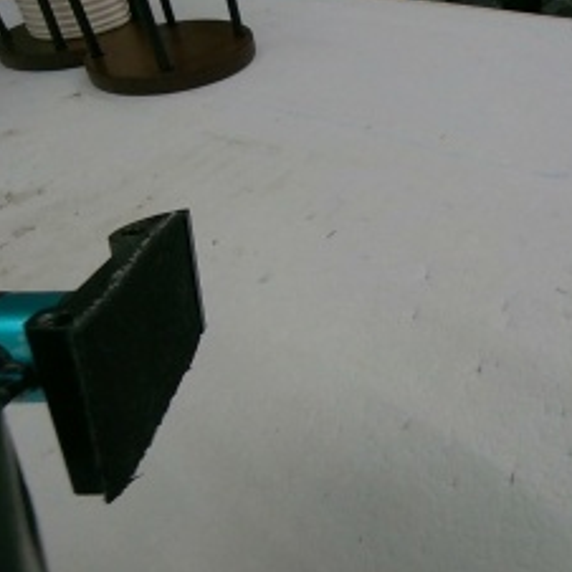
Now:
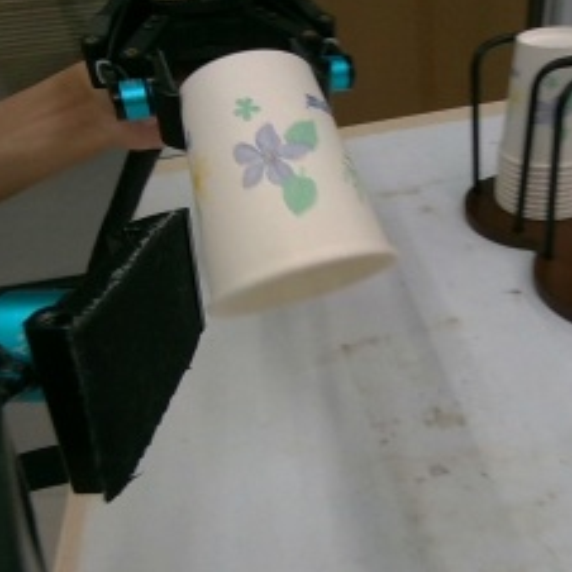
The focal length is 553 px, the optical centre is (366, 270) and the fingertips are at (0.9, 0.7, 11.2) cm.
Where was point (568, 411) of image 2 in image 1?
[152, 146]
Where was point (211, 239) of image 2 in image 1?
out of view
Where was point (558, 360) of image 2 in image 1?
[134, 121]
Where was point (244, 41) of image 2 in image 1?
out of view
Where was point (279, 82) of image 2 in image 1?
out of view
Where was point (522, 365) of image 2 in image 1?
[98, 136]
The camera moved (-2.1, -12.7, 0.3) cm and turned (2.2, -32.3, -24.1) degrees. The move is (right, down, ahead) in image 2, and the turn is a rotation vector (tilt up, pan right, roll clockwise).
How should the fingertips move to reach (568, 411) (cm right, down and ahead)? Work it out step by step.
Match in image 1: (152, 146)
Lens distortion: small
Without the rotation = (152, 146) rotated by (-2.2, 32.3, 24.1) degrees = (529, 162)
Shift in y = 162 − 411 = -249 px
Pixels from centre = 162 − 270 = -108 px
Depth = (focal length × move down − pixels from centre × move ahead) / shift = (553 × (-12.7) − (-108) × 0.3) / (-249) = (-7023.1 − (-32.4)) / (-249) = -6990.7 / (-249) = 28.1 cm
Right of the camera = (x − centre x) × depth / focal length = (568 − 366) × 28.1 / 553 = 10.3 cm
Down from the camera = (y − centre y) × depth / focal length = (411 − 270) × 28.1 / 553 = 7.2 cm
Offset = (right, down, depth) − fingertips = (10.3, 7.2, 28.1) − (0.9, 0.7, 11.2) = (9.4, 6.5, 16.9) cm
Between the fingers? no
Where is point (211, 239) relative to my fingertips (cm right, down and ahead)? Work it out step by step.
Match in image 1: out of view, so can't triangulate
Depth ≈ 17.4 cm
Right of the camera = (x − centre x) × depth / focal length = (211 − 366) × 17.4 / 553 = -4.9 cm
Down from the camera = (y − centre y) × depth / focal length = (239 − 270) × 17.4 / 553 = -1.0 cm
Offset = (right, down, depth) − fingertips = (-4.9, -1.0, 17.4) − (0.9, 0.7, 11.2) = (-5.8, -1.7, 6.2) cm
Between the fingers? no
